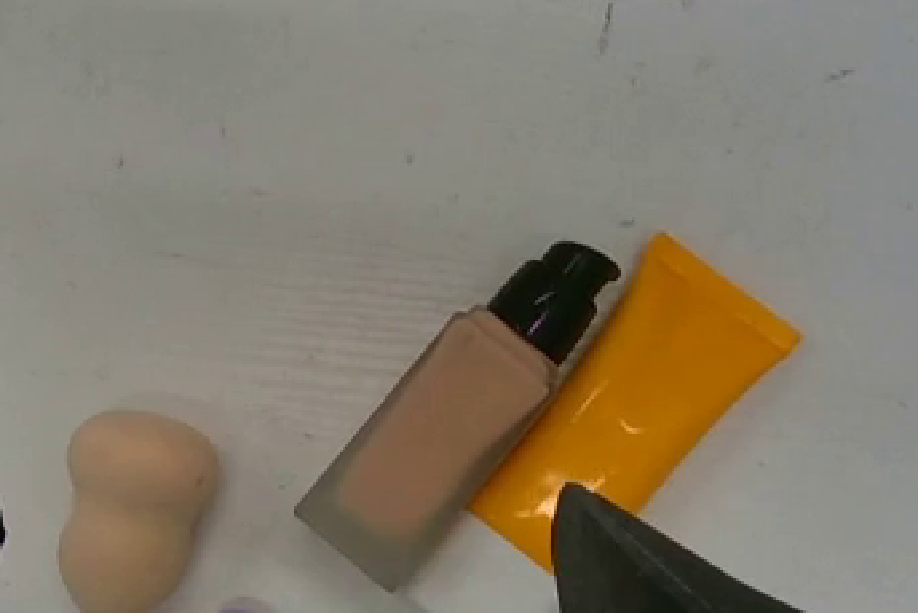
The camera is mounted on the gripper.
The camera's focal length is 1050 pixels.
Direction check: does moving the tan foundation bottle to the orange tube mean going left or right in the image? right
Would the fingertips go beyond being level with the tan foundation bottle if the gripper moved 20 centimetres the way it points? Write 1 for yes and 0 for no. 1
